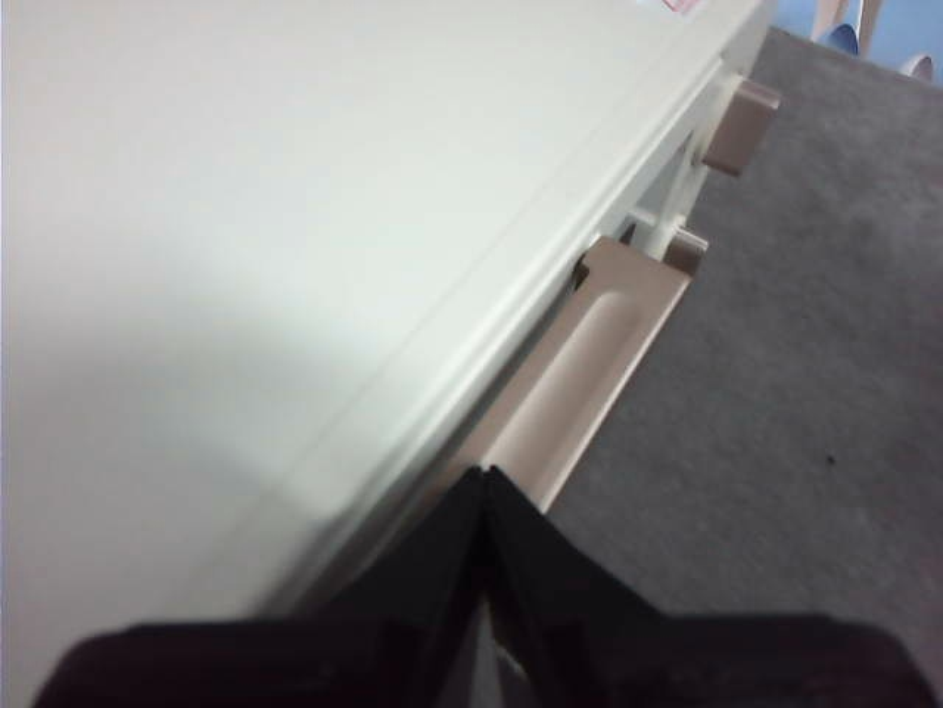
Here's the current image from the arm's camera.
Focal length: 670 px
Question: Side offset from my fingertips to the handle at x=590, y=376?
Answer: right 2 centimetres

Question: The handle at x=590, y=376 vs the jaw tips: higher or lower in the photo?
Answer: higher

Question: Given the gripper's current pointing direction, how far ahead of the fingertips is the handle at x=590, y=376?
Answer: about 4 centimetres

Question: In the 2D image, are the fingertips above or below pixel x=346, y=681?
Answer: above

